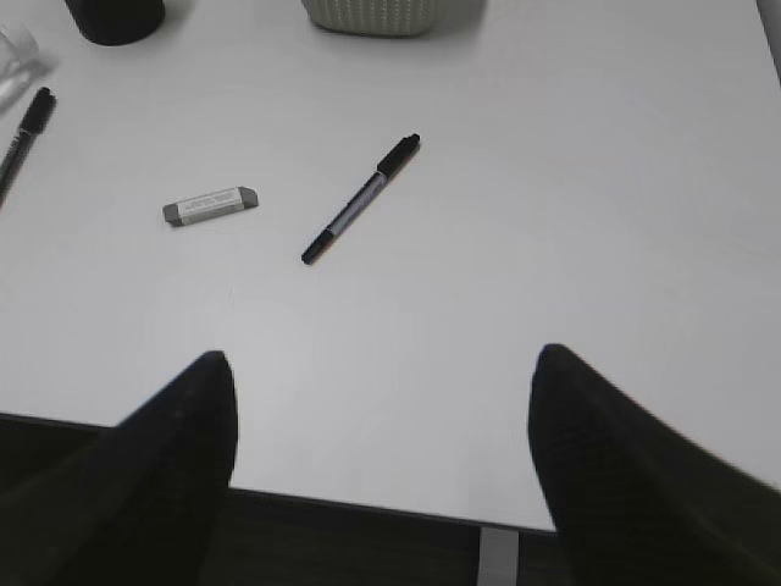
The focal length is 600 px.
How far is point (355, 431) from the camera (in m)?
0.350
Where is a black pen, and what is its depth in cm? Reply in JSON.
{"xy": [33, 122], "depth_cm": 47.0}
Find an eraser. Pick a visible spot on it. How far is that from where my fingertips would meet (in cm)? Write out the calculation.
Where the fingertips would meet: pixel (387, 396), depth ≈ 12.1 cm
Eraser: pixel (186, 213), depth ≈ 42.0 cm
Ahead = object depth − fingertip depth = 42.0 − 12.1 = 29.9 cm
Right of the fingertips ≈ -14.4 cm
Down from the fingertips ≈ -6.6 cm
Total distance = √(ahead² + right² + down²) = √(29.9² + (-14.4)² + (-6.6)²) = 33.8 cm
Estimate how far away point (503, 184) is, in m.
0.444
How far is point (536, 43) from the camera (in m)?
0.525
